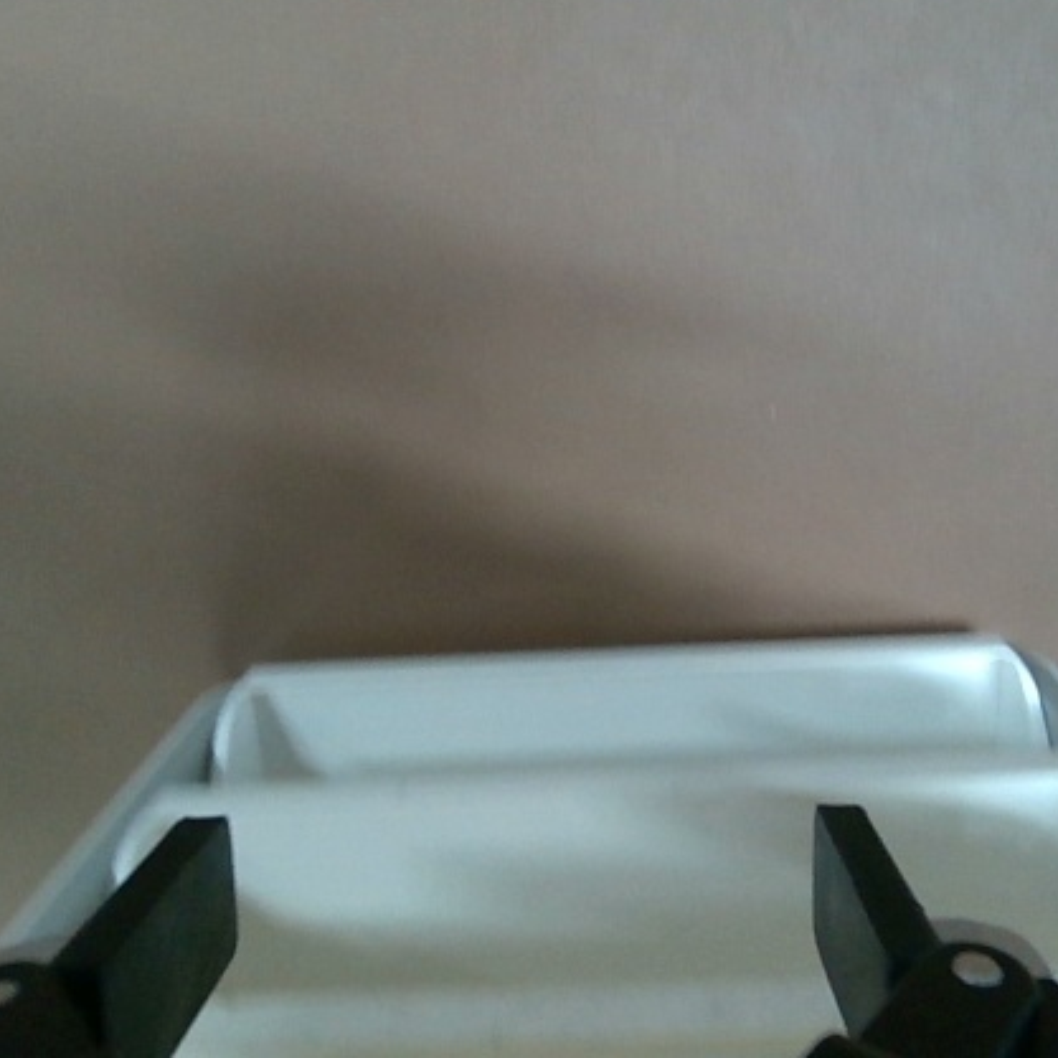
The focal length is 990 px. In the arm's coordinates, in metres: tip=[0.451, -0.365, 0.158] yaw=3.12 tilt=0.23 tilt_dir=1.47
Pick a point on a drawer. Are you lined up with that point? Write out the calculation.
Drawer: pixel (638, 815)
Spot straight below the gripper: (567, 495)
Gap right in the picture ≈ 0.020 m
Gap up in the picture ≈ -0.060 m
Picture right, in the arm's axes = (cos(yaw), sin(yaw)) = (cos(3.12), sin(3.12)) = (-1.000, 0.022)
Picture up, in the arm's axes = (-sin(yaw), cos(yaw)) = (-0.022, -1.000)
Move = gap right * picture right + gap up * picture up = 0.020 * (-1.000, 0.022) + (-0.060) * (-0.022, -1.000) = (-0.019, 0.060) m
New position = tip + move = (0.451, -0.365) + (-0.019, 0.060) = (0.432, -0.305) m
Length of the move = sqrt((-0.019)^2 + 0.060^2) = 0.063 m
Lined up (within 0.02 m)? 0.063 >= 0.02, so no
